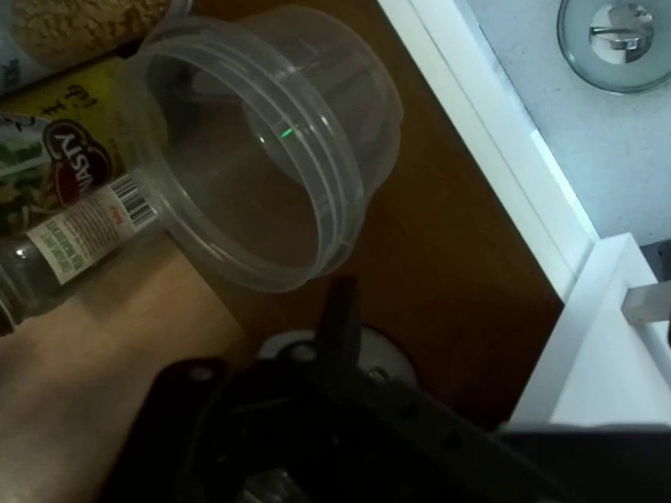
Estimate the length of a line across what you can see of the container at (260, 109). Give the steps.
Real size ≈ 12.6 cm
Edge pixels: (188, 254), (311, 9)
Size in the image = √((311 − 188)² + (254 − 9)²) = 274 px
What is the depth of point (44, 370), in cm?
36.2
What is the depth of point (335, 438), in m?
0.098
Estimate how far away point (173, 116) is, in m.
0.255
